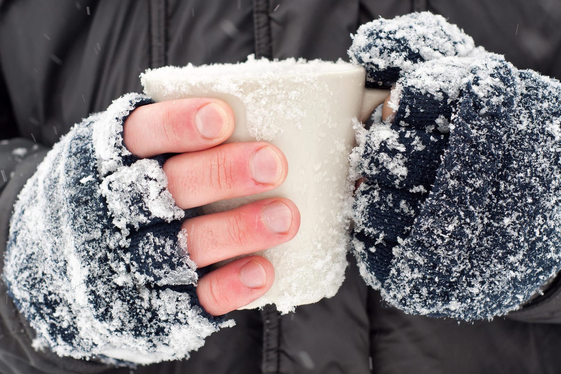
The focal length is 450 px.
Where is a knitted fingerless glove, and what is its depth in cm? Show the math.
Location: (104, 253)
Edge pixels: (73, 127), (133, 360)
Size in pixels = √((133 - 73)² + (360 - 127)²) = 241 px
Actual size ≈ 10.7 cm
Depth = focal length · actual size / size in pixels = 450 · 10.7 / 241 = 20.0 cm
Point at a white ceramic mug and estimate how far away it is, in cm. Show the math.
Location: (307, 148)
Edge pixels: (250, 56), (336, 291)
Size in pixels = √((336 - 250)² + (291 - 56)²) = 250 px
Actual size ≈ 10.2 cm
Depth = focal length · actual size / size in pixels = 450 · 10.2 / 250 = 18.4 cm
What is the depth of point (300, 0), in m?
0.276
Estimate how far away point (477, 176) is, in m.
0.169
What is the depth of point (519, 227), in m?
0.176
